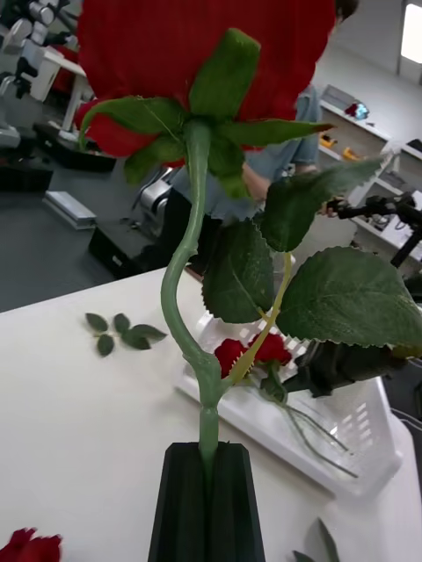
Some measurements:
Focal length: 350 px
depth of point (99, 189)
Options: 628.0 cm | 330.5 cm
330.5 cm
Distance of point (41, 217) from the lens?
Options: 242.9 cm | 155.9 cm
242.9 cm
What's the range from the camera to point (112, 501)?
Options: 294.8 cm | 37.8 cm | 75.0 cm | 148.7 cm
37.8 cm
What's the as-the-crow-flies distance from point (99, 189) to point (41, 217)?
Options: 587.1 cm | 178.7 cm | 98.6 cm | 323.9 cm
98.6 cm
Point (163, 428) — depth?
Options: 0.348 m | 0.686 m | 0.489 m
0.489 m
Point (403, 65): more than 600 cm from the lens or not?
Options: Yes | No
No
